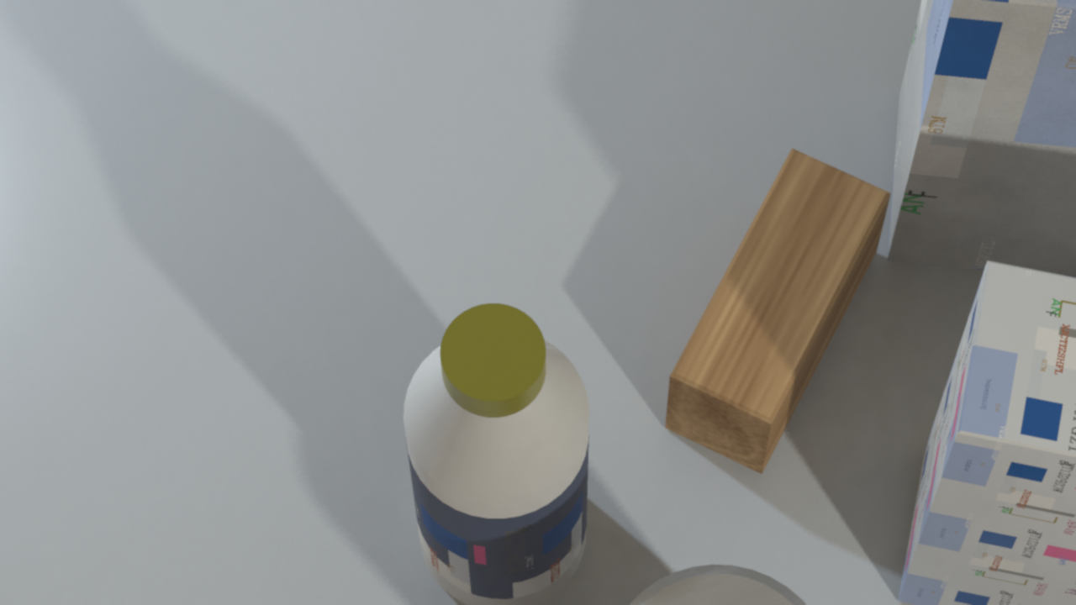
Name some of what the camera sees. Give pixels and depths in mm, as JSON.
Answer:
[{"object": "block", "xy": [776, 310], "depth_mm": 967}]

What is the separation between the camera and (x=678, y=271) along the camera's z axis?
102.7 centimetres

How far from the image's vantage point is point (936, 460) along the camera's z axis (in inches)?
35.90

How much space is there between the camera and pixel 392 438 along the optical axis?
1004mm

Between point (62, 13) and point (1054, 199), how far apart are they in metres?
0.359

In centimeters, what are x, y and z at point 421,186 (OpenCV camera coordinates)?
(-4.1, -4.0, 104.0)

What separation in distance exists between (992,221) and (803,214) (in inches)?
2.53

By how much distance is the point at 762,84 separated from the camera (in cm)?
105.5

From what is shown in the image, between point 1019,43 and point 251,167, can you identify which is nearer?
point 1019,43

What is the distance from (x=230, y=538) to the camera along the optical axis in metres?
0.991

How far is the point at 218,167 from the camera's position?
1.044 m

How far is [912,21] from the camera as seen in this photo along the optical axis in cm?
106.4

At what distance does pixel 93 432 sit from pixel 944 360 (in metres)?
0.289

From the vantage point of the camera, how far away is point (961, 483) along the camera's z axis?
86.9 centimetres

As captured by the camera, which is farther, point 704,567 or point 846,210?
point 846,210

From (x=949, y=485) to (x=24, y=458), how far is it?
12.62 inches

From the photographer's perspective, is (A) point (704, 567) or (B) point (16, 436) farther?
(B) point (16, 436)

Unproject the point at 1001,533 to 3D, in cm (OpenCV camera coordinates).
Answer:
(14.0, 7.0, 90.0)
